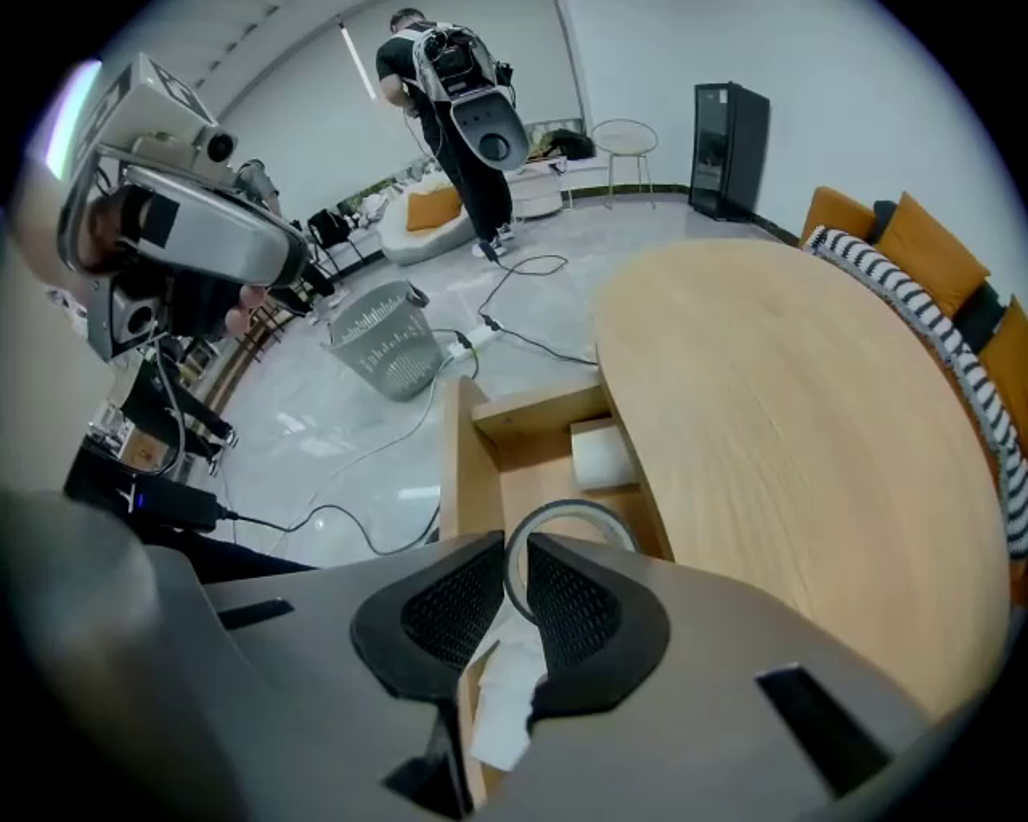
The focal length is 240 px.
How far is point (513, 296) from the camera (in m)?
1.04
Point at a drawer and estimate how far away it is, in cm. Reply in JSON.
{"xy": [461, 466], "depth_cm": 18.1}
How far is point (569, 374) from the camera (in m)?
0.73
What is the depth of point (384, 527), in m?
0.60
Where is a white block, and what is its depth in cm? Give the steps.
Pixel: (603, 456)
Edge pixels: (594, 421), (607, 491)
Apparent size = √((607 - 594)² + (491 - 421)²) = 71 px
Real size ≈ 6.2 cm
Depth = focal length × real size / apparent size = 240 × 6.2 / 71 = 21.0 cm
